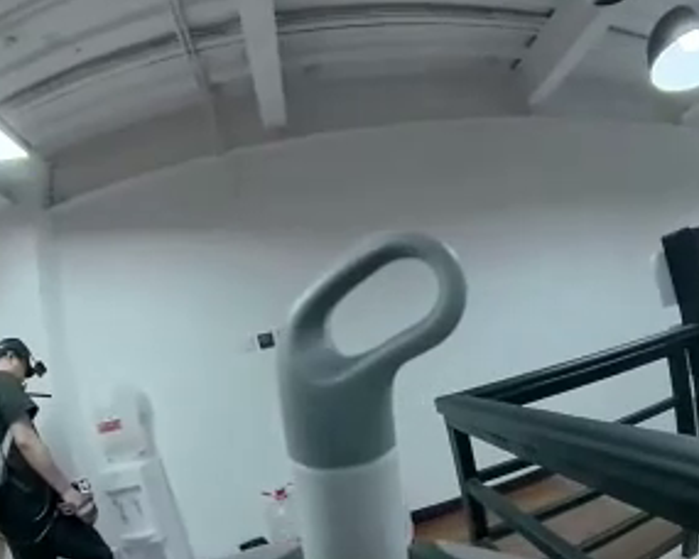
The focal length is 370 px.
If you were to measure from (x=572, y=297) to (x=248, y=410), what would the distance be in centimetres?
226.4

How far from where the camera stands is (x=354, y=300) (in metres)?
2.234

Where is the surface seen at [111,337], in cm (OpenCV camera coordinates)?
(-148.9, 30.7, 210.6)

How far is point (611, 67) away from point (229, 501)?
4.362 metres

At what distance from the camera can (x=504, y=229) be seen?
2.376 metres

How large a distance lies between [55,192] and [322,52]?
6.451ft

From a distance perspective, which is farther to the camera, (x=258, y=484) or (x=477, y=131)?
(x=477, y=131)

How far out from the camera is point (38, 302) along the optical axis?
1.935m

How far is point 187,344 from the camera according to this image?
2141mm

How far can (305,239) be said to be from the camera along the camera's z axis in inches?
90.41

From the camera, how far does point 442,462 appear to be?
80.27 inches

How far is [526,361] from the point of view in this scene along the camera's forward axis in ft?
7.211

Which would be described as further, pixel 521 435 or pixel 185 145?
pixel 185 145

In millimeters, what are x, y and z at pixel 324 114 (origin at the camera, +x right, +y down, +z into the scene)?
(-167, -1093, 2430)

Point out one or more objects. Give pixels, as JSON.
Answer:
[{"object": "handle", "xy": [349, 525]}, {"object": "person", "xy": [20, 464]}]

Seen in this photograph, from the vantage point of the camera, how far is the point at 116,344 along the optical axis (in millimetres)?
2099

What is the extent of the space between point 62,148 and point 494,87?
120.04 inches

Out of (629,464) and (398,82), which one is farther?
(398,82)
